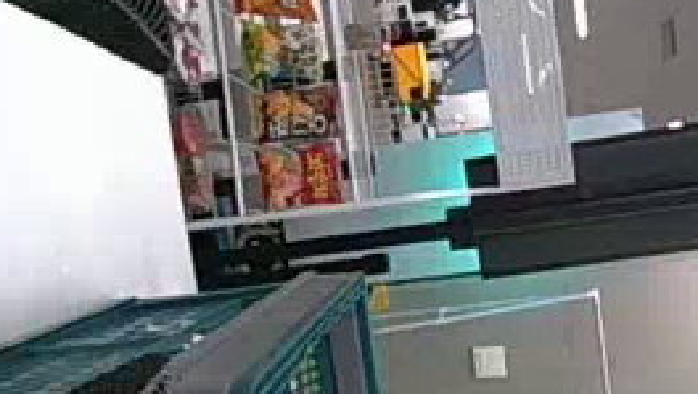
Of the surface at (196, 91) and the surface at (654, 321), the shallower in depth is the surface at (196, 91).
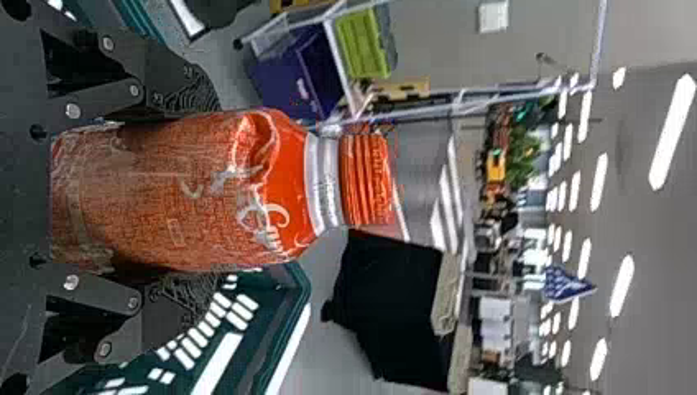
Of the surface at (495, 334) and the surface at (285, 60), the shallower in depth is the surface at (285, 60).
